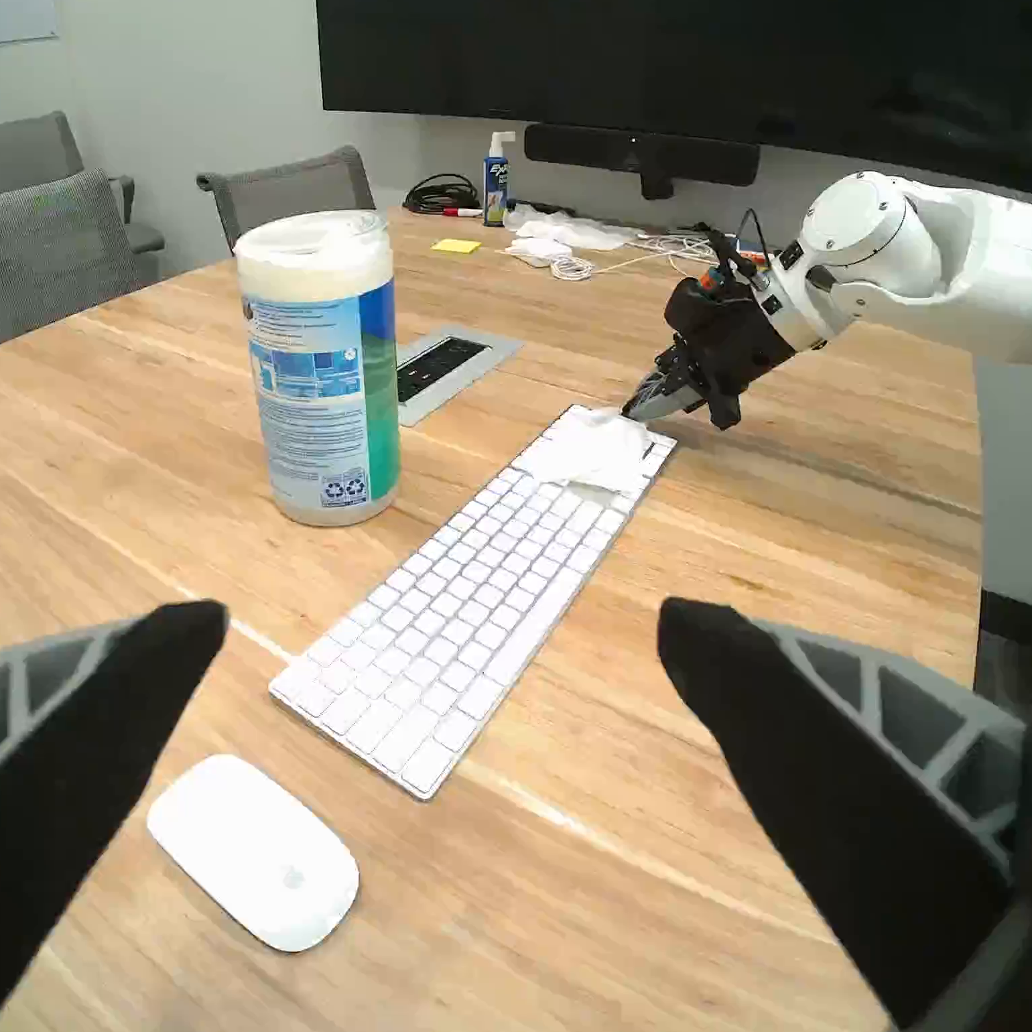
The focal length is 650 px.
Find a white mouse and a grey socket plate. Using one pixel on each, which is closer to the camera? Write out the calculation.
White mouse: pixel (240, 836), depth ≈ 28.4 cm
Grey socket plate: pixel (425, 402), depth ≈ 67.9 cm
Depths: 28.4 < 67.9
Answer: white mouse
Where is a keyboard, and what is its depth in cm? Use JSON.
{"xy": [407, 679], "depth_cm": 37.5}
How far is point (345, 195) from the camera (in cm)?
143.8
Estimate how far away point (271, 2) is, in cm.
164.8
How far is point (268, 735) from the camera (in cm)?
35.0
